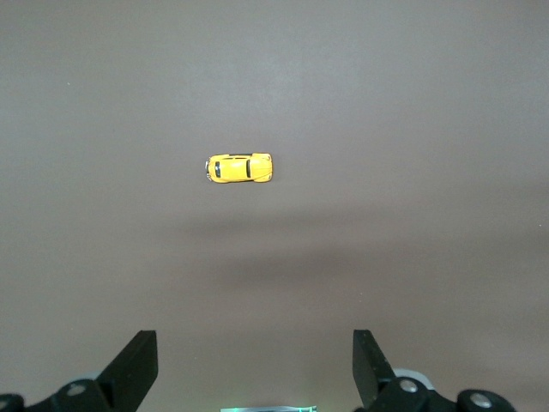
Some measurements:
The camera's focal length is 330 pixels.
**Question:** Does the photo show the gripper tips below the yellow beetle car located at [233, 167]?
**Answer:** Yes

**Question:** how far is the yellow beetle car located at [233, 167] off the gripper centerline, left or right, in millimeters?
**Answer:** Left by 60 mm

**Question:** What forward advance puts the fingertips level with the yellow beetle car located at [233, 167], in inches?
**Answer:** 15.0 in

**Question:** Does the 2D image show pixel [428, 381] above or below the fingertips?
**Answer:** Below

